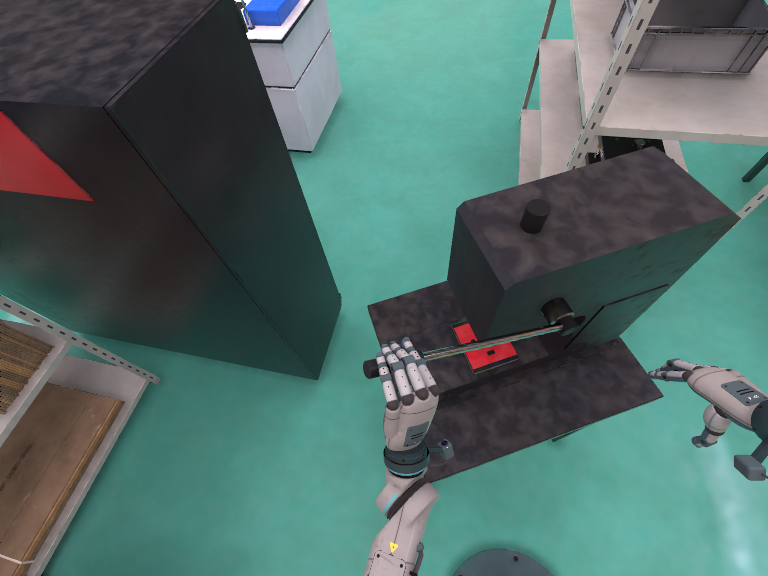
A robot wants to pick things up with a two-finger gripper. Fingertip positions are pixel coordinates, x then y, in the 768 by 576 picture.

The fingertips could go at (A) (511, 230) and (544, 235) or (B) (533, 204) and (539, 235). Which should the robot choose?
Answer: B

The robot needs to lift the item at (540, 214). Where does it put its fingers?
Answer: [[516, 214], [550, 224]]

